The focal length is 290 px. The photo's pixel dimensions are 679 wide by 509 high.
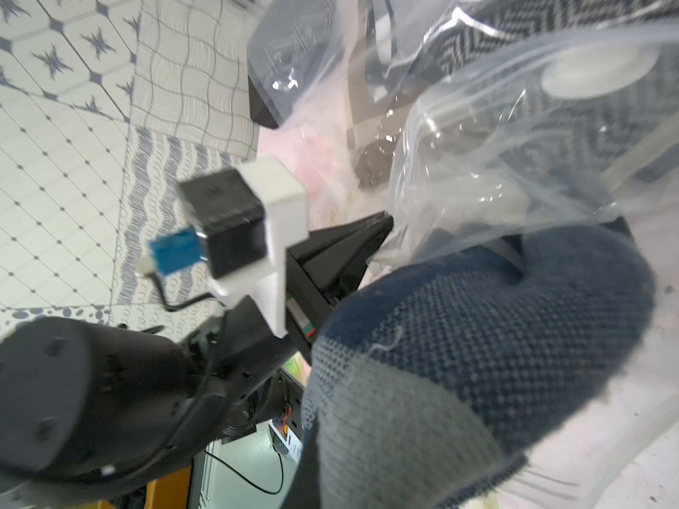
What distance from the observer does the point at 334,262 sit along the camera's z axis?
0.18 metres

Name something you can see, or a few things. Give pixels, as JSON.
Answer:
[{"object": "blanket", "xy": [468, 353]}]

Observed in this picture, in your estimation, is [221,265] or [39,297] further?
[39,297]

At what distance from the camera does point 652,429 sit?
7.99 inches

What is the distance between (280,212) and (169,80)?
68.1 cm

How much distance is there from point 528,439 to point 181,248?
0.390ft

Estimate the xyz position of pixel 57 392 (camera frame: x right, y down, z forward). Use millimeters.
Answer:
(-110, 50, 113)

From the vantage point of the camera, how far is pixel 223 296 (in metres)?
0.13

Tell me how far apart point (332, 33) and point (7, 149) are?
568 mm

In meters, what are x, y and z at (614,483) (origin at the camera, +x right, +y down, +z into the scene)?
(0.209, 0.163, 0.216)

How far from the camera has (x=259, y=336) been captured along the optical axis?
0.576 feet

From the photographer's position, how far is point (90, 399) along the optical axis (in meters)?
0.11

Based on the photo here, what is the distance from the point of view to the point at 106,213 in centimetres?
57.1

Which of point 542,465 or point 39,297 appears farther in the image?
point 39,297

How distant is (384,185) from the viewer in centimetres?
39.6

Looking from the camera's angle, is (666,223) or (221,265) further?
(666,223)

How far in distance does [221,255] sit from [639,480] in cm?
32.0

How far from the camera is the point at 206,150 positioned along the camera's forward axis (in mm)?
670
